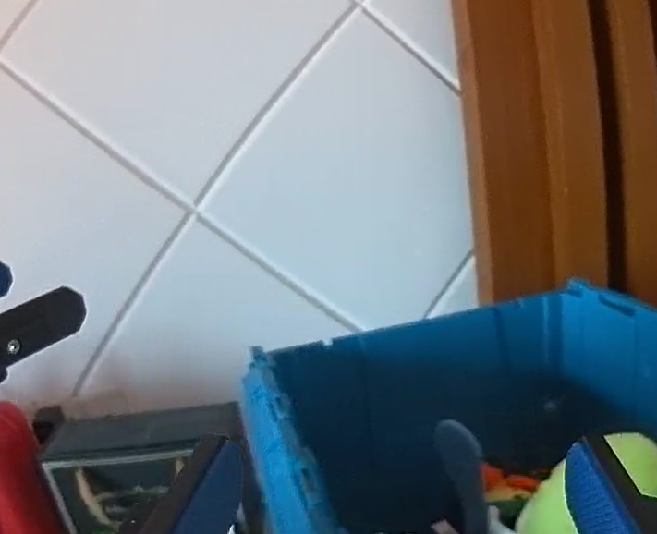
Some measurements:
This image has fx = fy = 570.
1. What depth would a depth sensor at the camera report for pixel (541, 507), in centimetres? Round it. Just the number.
25
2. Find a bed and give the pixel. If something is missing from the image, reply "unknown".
unknown
